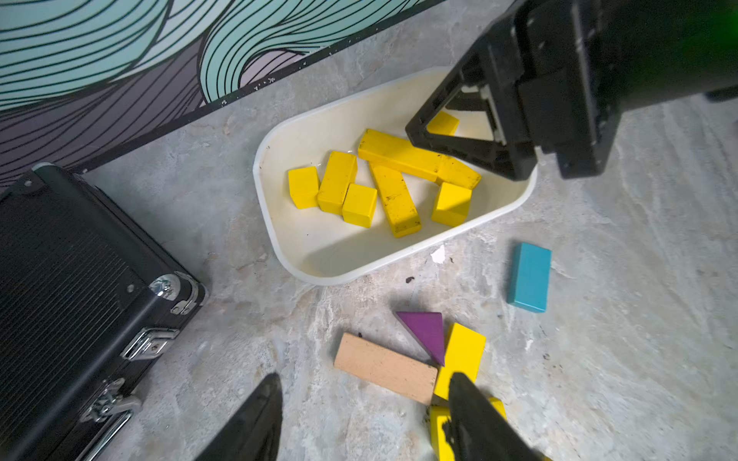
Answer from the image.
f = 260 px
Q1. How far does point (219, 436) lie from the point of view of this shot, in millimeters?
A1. 67

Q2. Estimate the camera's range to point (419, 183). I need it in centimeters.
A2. 29.9

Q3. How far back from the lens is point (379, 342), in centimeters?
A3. 25.1

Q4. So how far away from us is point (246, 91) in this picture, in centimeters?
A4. 38.1

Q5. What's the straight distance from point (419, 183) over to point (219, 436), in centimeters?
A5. 27.3

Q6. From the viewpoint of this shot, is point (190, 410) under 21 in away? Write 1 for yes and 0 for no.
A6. 1

